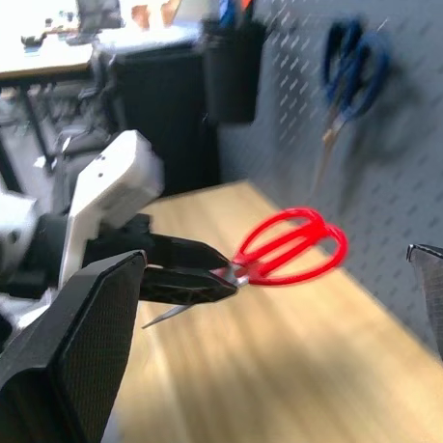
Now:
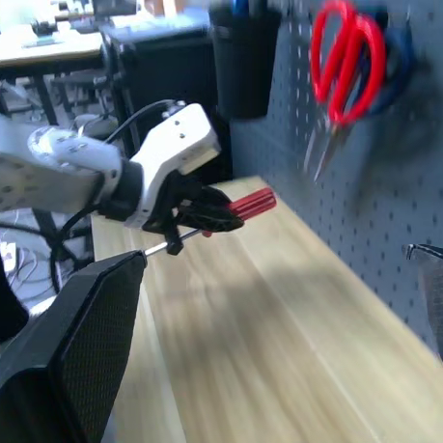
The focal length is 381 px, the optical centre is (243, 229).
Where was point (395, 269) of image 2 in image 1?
[378, 261]
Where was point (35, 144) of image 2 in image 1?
moved
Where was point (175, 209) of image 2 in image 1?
moved
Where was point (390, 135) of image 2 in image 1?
[370, 135]
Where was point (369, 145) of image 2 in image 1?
[351, 145]
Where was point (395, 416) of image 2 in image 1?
[383, 395]
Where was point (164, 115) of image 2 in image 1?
moved
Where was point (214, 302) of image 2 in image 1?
hidden
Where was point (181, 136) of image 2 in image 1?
moved
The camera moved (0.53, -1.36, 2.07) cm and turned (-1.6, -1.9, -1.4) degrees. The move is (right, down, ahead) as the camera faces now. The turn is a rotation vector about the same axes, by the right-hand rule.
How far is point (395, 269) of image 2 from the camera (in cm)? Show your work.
Same point in image 1: (378, 261)
Lens distortion: small
Corrected for the turn = (378, 261) rotated by (1.6, 1.9, 1.4) degrees = (391, 254)
Disparity in y = 254 - 269 = -15 px
Pixels from centre = 254 - 229 = 25 px
Depth = (focal length · move down - pixels from centre · move ahead) / disparity = (381 · (-1.36) - 25 · 2.07) / (-15) = (-518.16 - 51.75) / (-15) = -569.91 / (-15) = 38.0 cm
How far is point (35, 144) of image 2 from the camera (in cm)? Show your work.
Same point in image 1: it moved, so can't triangulate
Depth by eye ≈ 28.8 cm
